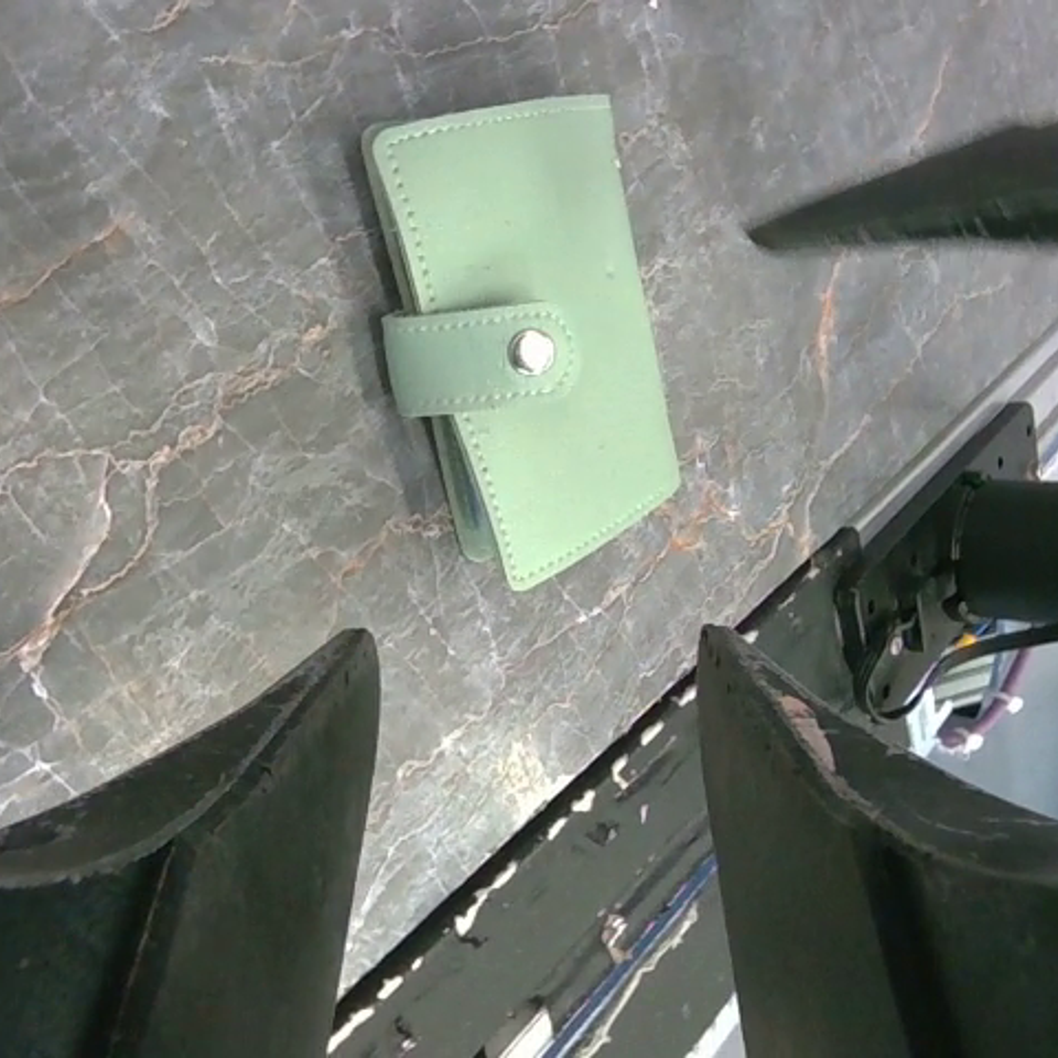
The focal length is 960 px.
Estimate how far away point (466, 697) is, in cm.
24.3
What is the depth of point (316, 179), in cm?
20.3
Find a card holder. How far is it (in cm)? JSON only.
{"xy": [521, 340], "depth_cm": 20.2}
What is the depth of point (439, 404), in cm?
20.9
